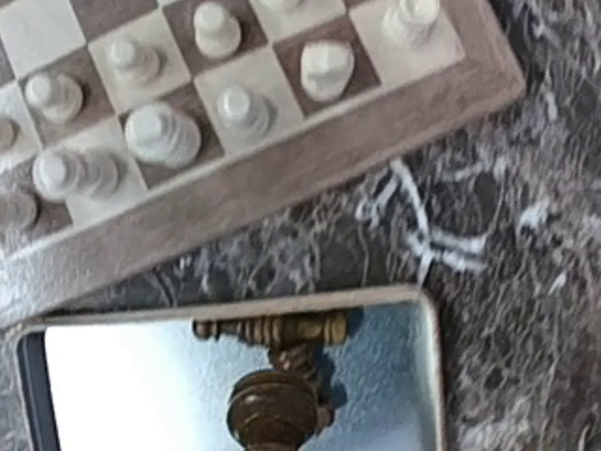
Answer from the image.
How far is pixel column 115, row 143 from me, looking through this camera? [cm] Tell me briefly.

The camera sees pixel column 115, row 143 at a depth of 22.4 centimeters.

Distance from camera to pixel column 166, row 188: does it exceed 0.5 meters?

No.

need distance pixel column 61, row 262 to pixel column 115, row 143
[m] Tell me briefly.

Pixel column 61, row 262 and pixel column 115, row 143 sit about 0.048 meters from each other.

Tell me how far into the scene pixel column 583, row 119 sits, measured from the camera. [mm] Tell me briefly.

The distance from the camera to pixel column 583, row 119 is 253 millimeters.

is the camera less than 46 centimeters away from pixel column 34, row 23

Yes.

